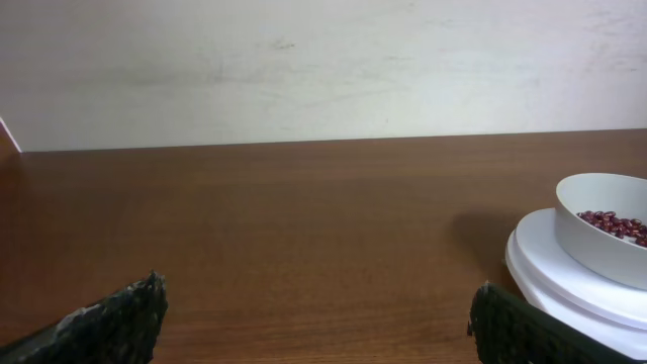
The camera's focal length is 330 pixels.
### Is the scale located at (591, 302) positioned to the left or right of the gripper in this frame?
right

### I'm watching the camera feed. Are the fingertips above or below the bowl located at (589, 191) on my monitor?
Below.

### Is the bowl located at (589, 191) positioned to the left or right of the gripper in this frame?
right

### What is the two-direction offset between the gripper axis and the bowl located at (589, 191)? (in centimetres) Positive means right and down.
[26.2, 7.7]

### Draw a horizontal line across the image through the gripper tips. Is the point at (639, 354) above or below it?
Below.

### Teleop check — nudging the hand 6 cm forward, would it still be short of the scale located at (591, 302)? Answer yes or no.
Yes.

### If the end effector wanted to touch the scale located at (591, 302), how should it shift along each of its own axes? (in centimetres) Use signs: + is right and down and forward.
[20.6, 12.0, 11.3]

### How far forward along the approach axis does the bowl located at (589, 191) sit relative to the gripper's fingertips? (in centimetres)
21.4

